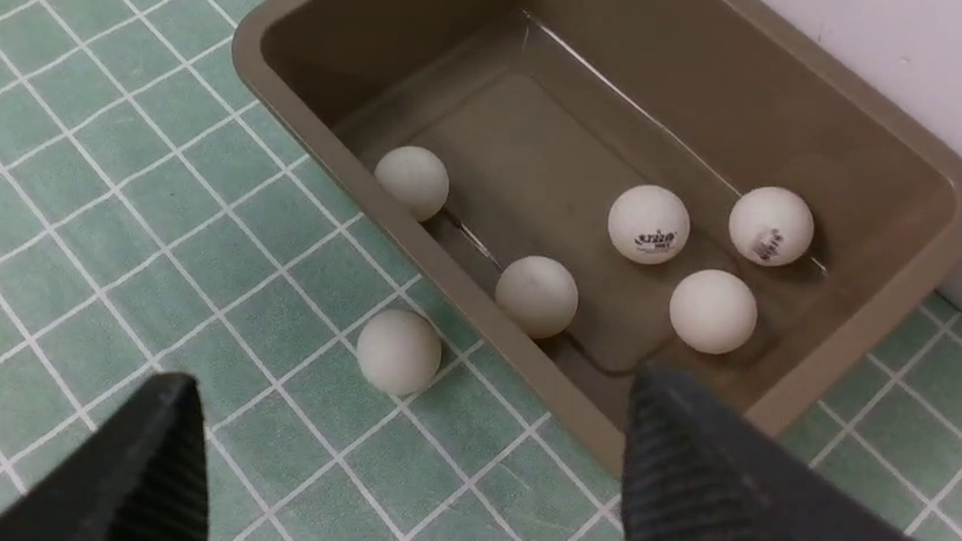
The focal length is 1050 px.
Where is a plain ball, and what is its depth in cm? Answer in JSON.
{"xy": [714, 310], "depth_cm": 49.8}
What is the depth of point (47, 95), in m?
0.60
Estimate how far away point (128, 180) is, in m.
0.57
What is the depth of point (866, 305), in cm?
44.2
